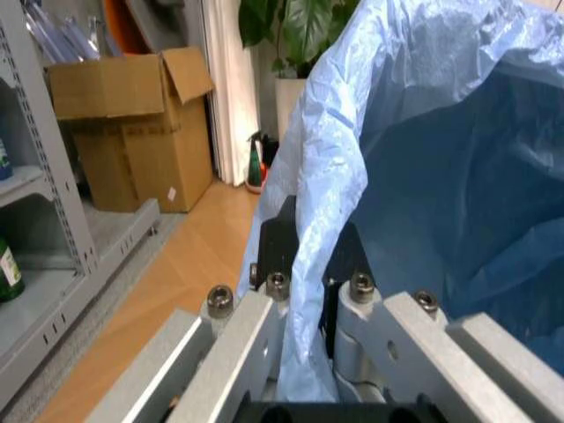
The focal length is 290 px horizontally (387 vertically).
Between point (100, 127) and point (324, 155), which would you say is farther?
point (100, 127)

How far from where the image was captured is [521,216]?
0.611ft

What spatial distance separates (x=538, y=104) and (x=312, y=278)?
0.515 feet

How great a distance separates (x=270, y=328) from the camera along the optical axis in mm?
83

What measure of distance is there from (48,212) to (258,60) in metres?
1.099

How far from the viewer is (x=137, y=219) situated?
113.9 cm

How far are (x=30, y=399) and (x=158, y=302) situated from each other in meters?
0.334

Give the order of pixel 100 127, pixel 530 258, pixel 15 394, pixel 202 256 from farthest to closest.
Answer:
pixel 100 127 > pixel 202 256 > pixel 15 394 > pixel 530 258

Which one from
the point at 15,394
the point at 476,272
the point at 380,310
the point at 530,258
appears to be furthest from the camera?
the point at 15,394

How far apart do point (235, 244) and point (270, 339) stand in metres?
1.068

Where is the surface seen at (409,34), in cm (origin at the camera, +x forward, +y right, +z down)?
(12.1, 5.6, -5.7)

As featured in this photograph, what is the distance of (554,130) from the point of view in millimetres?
155

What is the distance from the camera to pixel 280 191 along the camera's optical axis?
0.153 m

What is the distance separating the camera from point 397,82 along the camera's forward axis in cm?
13.1

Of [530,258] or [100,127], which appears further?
[100,127]

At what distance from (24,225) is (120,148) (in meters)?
0.503

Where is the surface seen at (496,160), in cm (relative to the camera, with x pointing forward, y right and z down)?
(17.9, 13.8, -2.5)

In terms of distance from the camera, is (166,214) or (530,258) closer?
(530,258)

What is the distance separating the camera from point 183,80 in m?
1.246

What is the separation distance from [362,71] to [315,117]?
2.4cm

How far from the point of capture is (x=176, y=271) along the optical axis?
102.8cm

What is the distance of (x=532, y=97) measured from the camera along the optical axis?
152 mm

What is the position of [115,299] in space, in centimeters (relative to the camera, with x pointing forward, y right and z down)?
(93.5, -54.4, 21.4)
